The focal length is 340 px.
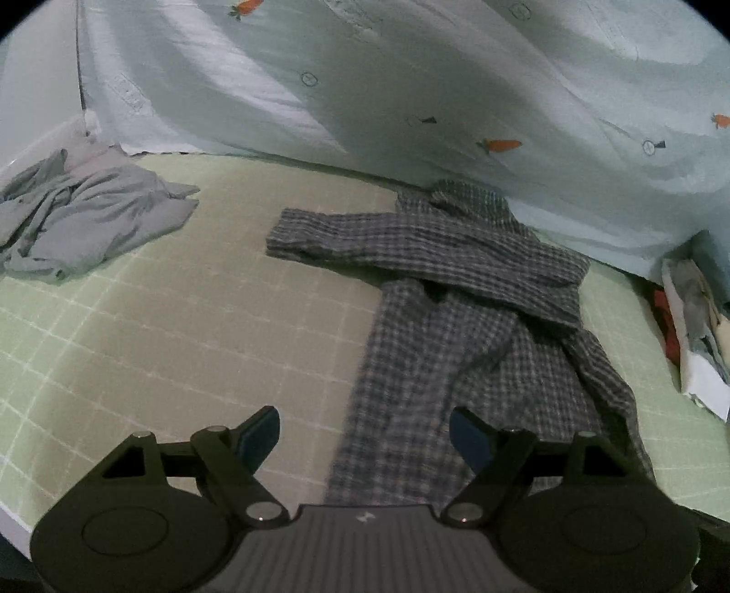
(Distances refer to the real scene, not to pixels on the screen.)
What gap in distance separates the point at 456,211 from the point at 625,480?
51.8cm

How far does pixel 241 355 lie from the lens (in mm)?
284

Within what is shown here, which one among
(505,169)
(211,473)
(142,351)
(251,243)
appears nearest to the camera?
(211,473)

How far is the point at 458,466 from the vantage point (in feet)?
0.725

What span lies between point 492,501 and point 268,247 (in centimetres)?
36.8

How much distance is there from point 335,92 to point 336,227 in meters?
0.241

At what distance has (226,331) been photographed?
0.972 ft

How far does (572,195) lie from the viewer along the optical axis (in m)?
0.487

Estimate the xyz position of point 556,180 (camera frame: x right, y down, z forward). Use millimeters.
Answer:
(323, -257, 471)

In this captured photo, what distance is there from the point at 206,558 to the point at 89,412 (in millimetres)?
263

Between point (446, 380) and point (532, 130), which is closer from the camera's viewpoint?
point (446, 380)

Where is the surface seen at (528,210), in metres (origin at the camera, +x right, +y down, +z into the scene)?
(0.303, -0.228, 0.558)

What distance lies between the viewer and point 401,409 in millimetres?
265

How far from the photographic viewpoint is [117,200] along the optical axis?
0.369 meters

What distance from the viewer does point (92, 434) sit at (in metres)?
0.201

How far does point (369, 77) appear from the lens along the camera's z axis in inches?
15.70

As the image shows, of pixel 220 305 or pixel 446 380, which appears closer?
pixel 446 380

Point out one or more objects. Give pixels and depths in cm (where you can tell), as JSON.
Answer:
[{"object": "green grid mat", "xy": [183, 329], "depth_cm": 28.7}, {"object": "grey checked shirt", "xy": [461, 319], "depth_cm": 32.4}, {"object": "pale carrot-print sheet", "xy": [411, 82], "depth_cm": 39.1}, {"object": "crumpled grey garment", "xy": [78, 215]}]
